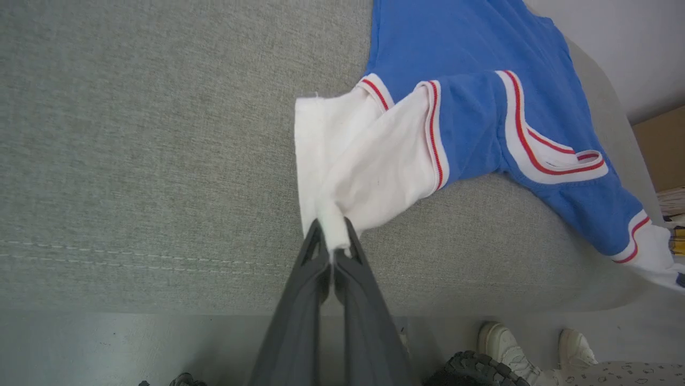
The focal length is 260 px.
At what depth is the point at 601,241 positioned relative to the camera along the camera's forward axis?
27.4cm

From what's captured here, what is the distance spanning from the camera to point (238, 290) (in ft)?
0.54

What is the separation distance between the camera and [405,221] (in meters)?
0.21

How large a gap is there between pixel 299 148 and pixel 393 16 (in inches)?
6.05

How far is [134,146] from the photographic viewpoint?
139 mm

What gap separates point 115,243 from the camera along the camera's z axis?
5.37 inches

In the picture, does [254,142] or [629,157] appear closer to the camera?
[254,142]

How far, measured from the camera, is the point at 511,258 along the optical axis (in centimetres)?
25.3

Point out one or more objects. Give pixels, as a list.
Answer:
- cardboard box (661, 150)

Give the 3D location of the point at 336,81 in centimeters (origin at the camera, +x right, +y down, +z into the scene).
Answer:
(-0.4, -9.0, 18.9)

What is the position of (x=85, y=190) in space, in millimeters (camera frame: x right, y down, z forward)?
(-133, -8, 130)

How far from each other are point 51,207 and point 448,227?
0.26 m

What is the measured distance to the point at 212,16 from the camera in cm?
16.1

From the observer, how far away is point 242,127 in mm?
161

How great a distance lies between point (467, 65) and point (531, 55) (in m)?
0.12

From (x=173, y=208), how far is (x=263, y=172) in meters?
0.06

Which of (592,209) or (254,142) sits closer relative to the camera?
(254,142)

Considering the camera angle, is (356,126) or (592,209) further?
(592,209)
